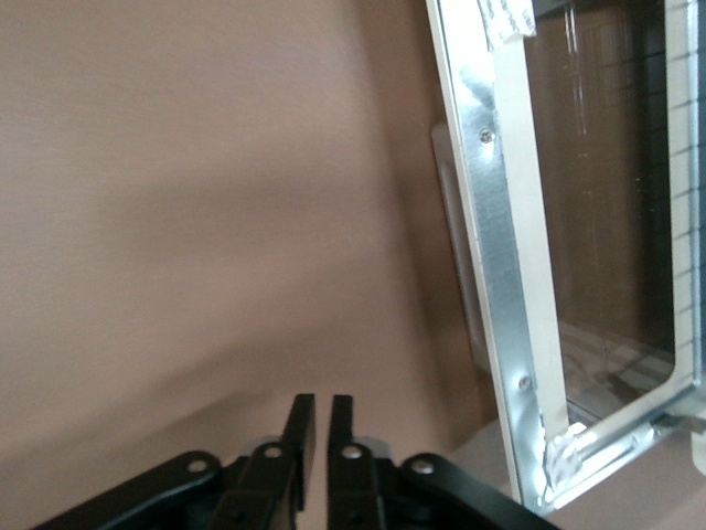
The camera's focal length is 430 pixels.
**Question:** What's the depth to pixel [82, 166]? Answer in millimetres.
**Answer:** 159mm

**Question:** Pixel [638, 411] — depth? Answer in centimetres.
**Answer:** 25.5cm

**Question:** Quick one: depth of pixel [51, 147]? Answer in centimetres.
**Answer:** 15.4cm

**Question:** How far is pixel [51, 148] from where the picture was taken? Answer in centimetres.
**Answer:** 15.4cm

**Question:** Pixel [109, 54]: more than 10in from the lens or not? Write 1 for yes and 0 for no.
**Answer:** 0

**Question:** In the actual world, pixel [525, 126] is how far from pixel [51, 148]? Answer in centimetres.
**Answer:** 19.1cm

